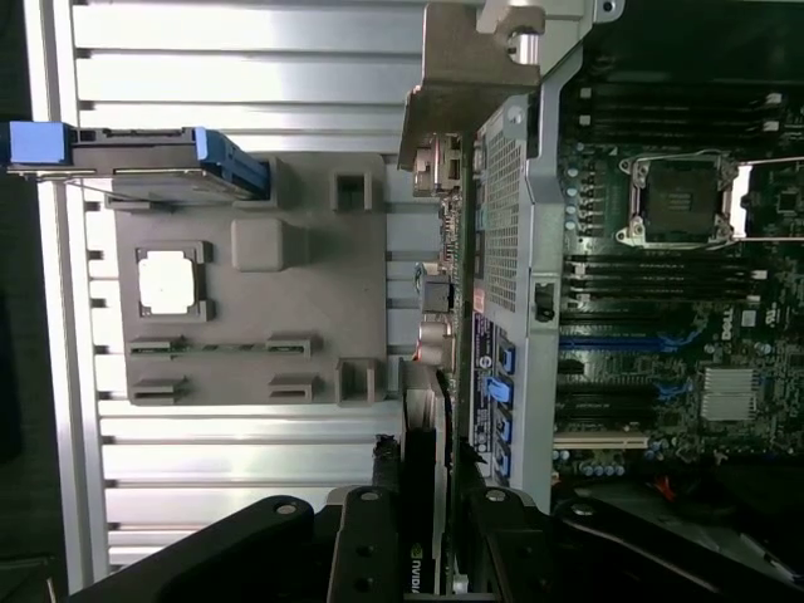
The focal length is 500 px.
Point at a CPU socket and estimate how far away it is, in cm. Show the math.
Location: (680, 191)
Edges: (630, 201), (730, 201)
Size in the image = 730 - 630 = 100 px
Real size ≈ 8.1 cm
Distance from the camera = focal length * real size / size in the image = 500 * 8.1 / 100 = 40.5 cm
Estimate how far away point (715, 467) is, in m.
0.402
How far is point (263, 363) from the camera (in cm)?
41.2
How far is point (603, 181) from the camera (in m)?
0.392
